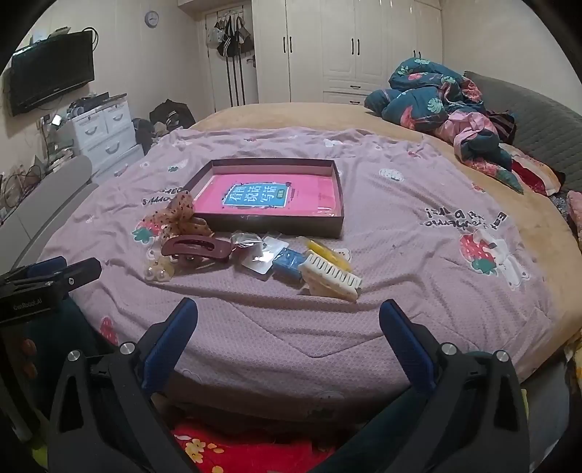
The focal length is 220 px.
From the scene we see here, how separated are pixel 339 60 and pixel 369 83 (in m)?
0.466

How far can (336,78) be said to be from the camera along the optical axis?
6.969ft

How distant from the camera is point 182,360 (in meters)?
0.202

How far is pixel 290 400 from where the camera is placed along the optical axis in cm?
19.6

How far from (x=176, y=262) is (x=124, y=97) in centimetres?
170.9

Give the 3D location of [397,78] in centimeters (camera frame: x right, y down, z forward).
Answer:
(71.6, -105.6, 104.8)

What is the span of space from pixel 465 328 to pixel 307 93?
2.833m

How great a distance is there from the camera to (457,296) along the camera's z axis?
0.234 metres

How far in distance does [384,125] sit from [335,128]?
1.186ft

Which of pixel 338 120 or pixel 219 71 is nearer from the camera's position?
pixel 338 120

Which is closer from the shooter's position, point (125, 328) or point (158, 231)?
point (125, 328)

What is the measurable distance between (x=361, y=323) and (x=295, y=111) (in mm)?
1322

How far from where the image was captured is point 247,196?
1.438 feet

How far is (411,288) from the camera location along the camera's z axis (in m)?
0.252

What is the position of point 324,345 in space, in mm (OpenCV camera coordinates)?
(38, 111, 213)

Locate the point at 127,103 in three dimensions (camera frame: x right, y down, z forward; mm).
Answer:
(-1217, -1028, 1110)

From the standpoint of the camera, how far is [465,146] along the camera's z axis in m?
0.612

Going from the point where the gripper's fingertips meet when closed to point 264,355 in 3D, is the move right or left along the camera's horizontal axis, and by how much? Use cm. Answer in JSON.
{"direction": "left", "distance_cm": 2.5}

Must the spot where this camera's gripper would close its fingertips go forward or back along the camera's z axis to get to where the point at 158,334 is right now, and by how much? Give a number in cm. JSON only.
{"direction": "back", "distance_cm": 5.4}

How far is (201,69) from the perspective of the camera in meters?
2.487

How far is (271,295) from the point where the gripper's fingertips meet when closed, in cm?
13.2

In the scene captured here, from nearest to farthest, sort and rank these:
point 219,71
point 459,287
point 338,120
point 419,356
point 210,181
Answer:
point 419,356 → point 459,287 → point 210,181 → point 338,120 → point 219,71

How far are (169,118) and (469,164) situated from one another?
2449mm

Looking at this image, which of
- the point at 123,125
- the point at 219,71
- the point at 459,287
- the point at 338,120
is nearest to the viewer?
the point at 459,287

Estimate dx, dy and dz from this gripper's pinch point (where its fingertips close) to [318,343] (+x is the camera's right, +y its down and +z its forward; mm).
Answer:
(30, 73, 85)

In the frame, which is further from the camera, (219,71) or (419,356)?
(219,71)

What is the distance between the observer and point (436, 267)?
0.274m
